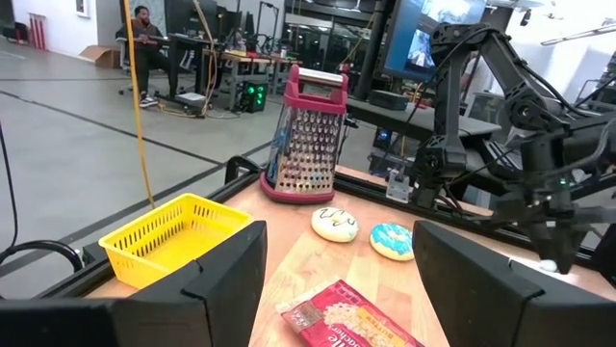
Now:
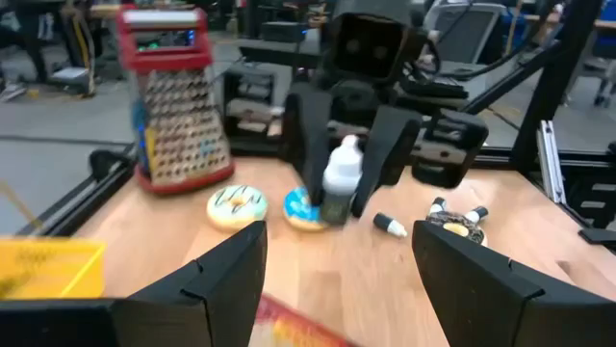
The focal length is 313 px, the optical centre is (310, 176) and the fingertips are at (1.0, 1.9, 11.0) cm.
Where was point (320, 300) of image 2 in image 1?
[393, 308]
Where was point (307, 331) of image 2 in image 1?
[383, 321]
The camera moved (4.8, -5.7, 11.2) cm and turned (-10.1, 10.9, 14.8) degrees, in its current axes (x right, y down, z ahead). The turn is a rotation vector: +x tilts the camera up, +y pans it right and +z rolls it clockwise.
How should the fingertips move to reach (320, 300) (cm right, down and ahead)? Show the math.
In image 1: (393, 308)
Lens distortion: small
With the camera's turn undone = (393, 308) rotated by (10.1, -10.9, -14.8) degrees = (351, 228)
Shift in y = 228 - 300 = -72 px
Pixels from centre = 228 - 176 = 52 px
Depth = (focal length * move down - pixels from centre * move ahead) / shift = (313 * (-5.7) - 52 * 11.2) / (-72) = (-1784.1 - 582.4) / (-72) = -2366.5 / (-72) = 32.9 cm
Right of the camera = (x - centre x) * depth / focal length = (320 - 310) * 32.9 / 313 = 1.1 cm
Down from the camera = (y - centre y) * depth / focal length = (300 - 176) * 32.9 / 313 = 13.0 cm
Offset = (right, down, depth) - fingertips = (1.1, 13.0, 32.9) - (1.0, 1.9, 11.0) = (0.1, 11.1, 21.9) cm
Between the fingers? no
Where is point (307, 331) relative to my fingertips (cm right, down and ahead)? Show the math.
In image 1: (383, 321)
Lens distortion: small
With the camera's turn undone = (383, 321) rotated by (10.1, -10.9, -14.8) degrees = (345, 242)
Shift in y = 242 - 331 = -89 px
Pixels from centre = 242 - 176 = 66 px
Depth = (focal length * move down - pixels from centre * move ahead) / shift = (313 * (-5.7) - 66 * 11.2) / (-89) = (-1784.1 - 739.2) / (-89) = -2523.3 / (-89) = 28.4 cm
Right of the camera = (x - centre x) * depth / focal length = (307 - 310) * 28.4 / 313 = -0.3 cm
Down from the camera = (y - centre y) * depth / focal length = (331 - 176) * 28.4 / 313 = 14.1 cm
Offset = (right, down, depth) - fingertips = (-0.3, 14.1, 28.4) - (1.0, 1.9, 11.0) = (-1.3, 12.2, 17.4) cm
Between the fingers? no
